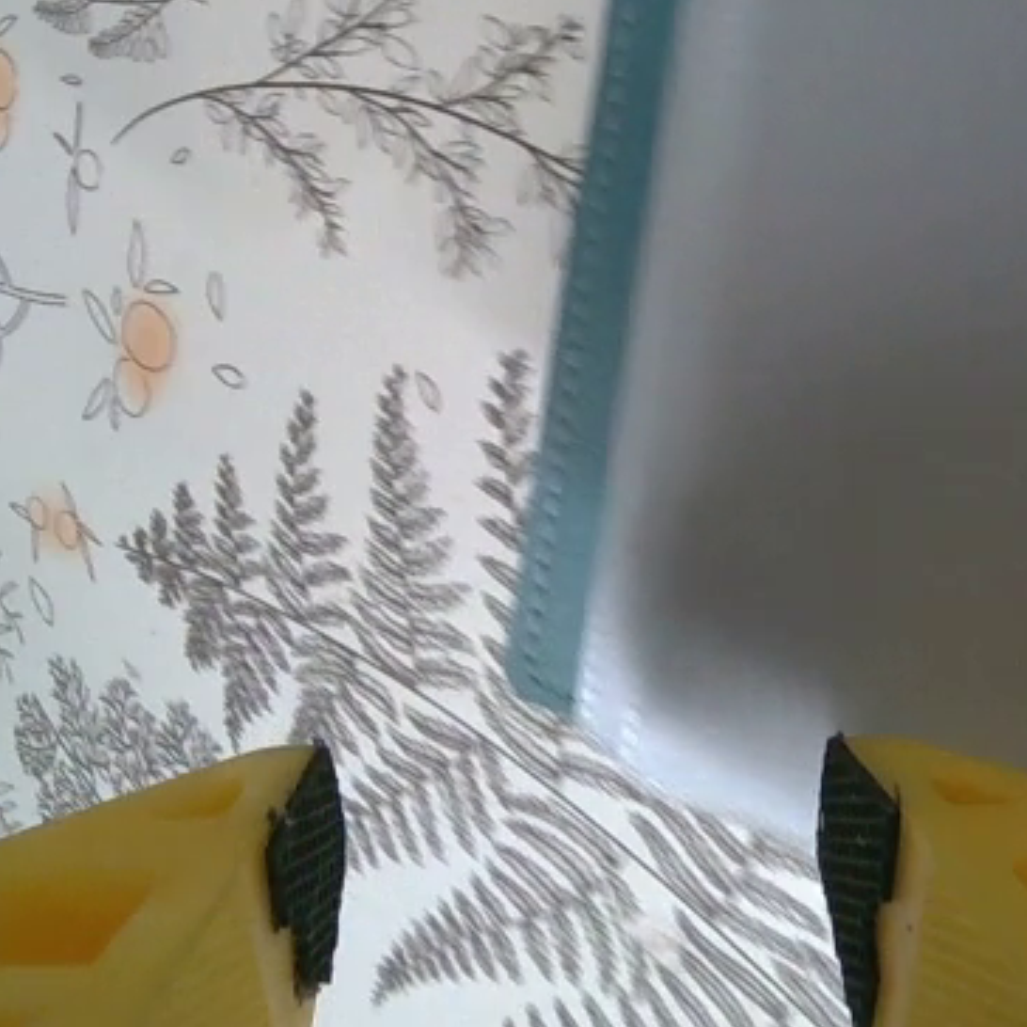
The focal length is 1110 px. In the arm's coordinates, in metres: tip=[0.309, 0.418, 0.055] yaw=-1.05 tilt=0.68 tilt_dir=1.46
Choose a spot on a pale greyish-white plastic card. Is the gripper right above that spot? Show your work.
Pale greyish-white plastic card: pixel (1017, 210)
Where the gripper would land: (719, 697)
Gap right in the picture: about 0.030 m
Gap up in the picture: about 0.048 m
Picture right, in the arm's axes = (cos(yaw), sin(yaw)) = (cos(-1.05), sin(-1.05)) = (0.498, -0.867)
Picture up, in the arm's axes = (-sin(yaw), cos(yaw)) = (0.867, 0.498)
Move = gap right * picture right + gap up * picture up = 0.030 * (0.498, -0.867) + 0.048 * (0.867, 0.498) = (0.057, -0.002) m
Goal = tip + move = (0.309, 0.418) + (0.057, -0.002) = (0.366, 0.416) m
Distance to move = sqrt(0.057^2 + (-0.002)^2) = 0.057 m
Lined up (within 0.02 m)? 0.057 >= 0.02, so no
